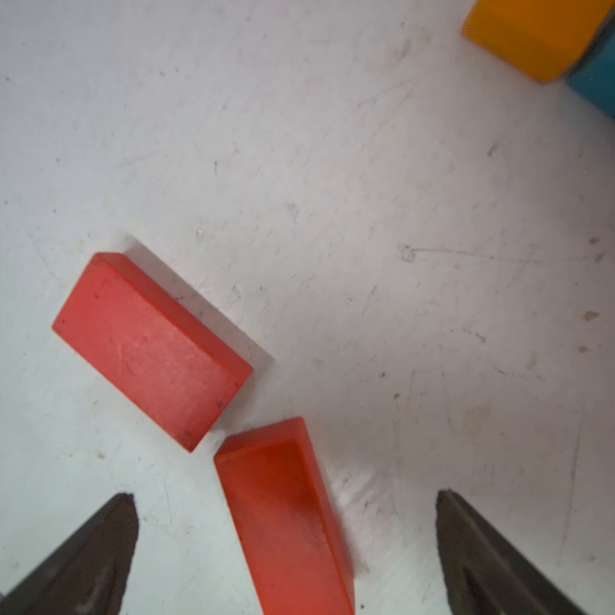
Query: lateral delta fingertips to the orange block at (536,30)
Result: 59 mm to the right, roughly.
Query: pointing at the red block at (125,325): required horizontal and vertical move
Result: Adjust 54 mm to the left and 34 mm up.
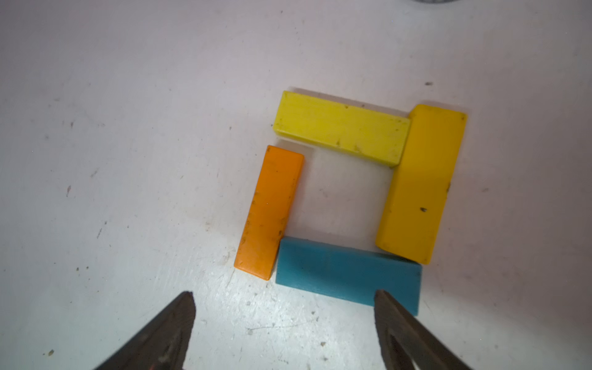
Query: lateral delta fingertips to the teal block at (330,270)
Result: 26 mm to the right, roughly.
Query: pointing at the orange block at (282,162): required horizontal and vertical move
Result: Adjust 6 mm to the left and 34 mm up.
